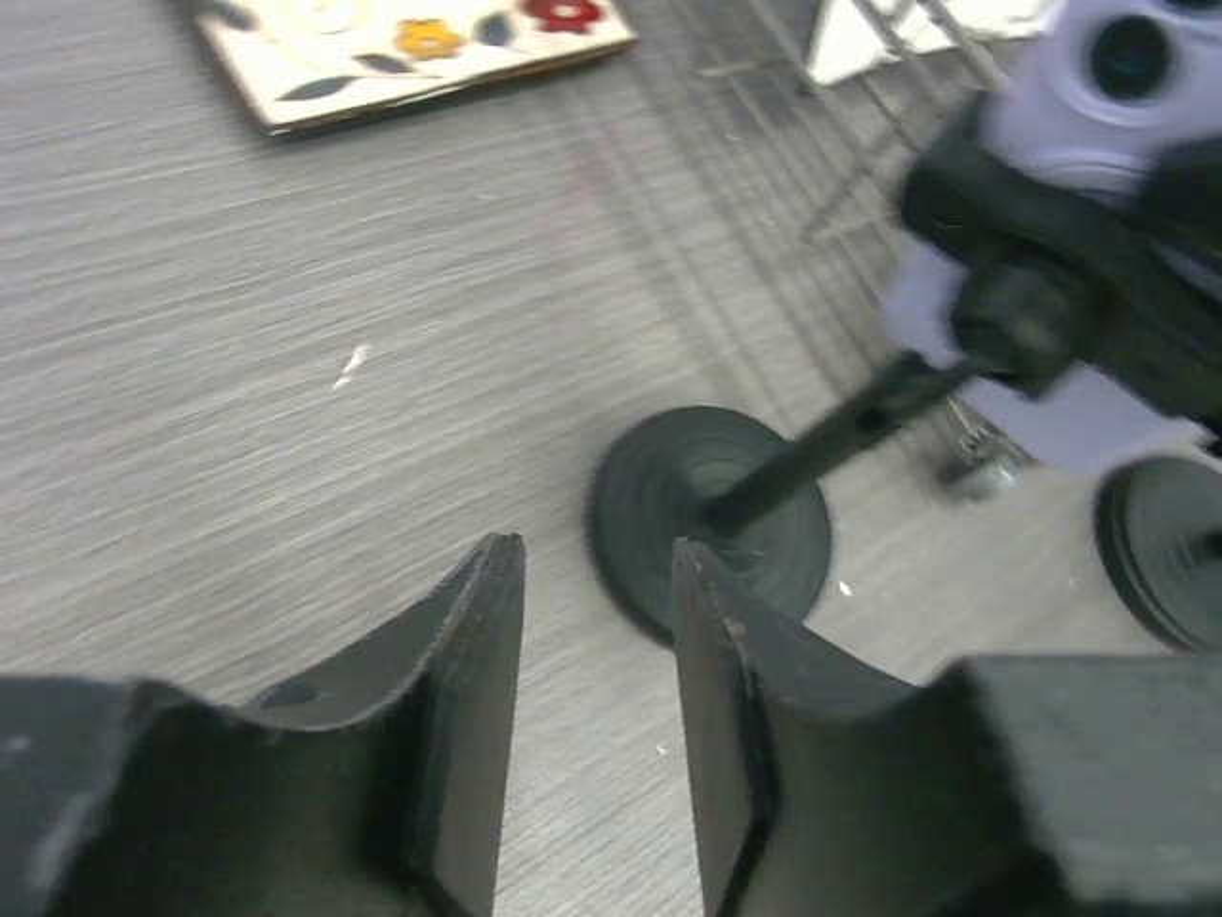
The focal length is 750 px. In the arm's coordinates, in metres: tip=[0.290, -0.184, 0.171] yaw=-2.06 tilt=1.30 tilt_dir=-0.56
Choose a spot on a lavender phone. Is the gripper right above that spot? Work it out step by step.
Lavender phone: pixel (1121, 81)
Spot straight below the gripper: (492, 667)
Offset right in the image ≈ 0.069 m
Offset up in the image ≈ 0.063 m
Image right, in the arm's axes = (cos(yaw), sin(yaw)) = (cos(-2.06), sin(-2.06)) = (-0.470, -0.883)
Image up, in the arm's axes = (-sin(yaw), cos(yaw)) = (0.883, -0.470)
Move = offset right × image right + offset up × image up = 0.069 × (-0.470, -0.883) + 0.063 × (0.883, -0.470) = (0.023, -0.091) m
New position = tip + move = (0.290, -0.184) + (0.023, -0.091) = (0.313, -0.275) m
Length of the move = √(0.023² + (-0.091)²) = 0.094 m
Lined up (within 0.02 m)? 0.094 ≥ 0.02, so no
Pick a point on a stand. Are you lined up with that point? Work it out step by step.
Stand: pixel (1159, 505)
Spot straight below the gripper: (492, 667)
Offset right in the image ≈ 0.351 m
Offset up in the image ≈ 0.095 m
Image right, in the arm's axes = (cos(yaw), sin(yaw)) = (cos(-2.06), sin(-2.06)) = (-0.470, -0.883)
Image up, in the arm's axes = (-sin(yaw), cos(yaw)) = (0.883, -0.470)
Move = offset right × image right + offset up × image up = 0.351 × (-0.470, -0.883) + 0.095 × (0.883, -0.470) = (-0.081, -0.355) m
New position = tip + move = (0.290, -0.184) + (-0.081, -0.355) = (0.209, -0.539) m
Length of the move = √((-0.081)² + (-0.355)²) = 0.364 m
Lined up (within 0.02 m)? 0.364 ≥ 0.02, so no
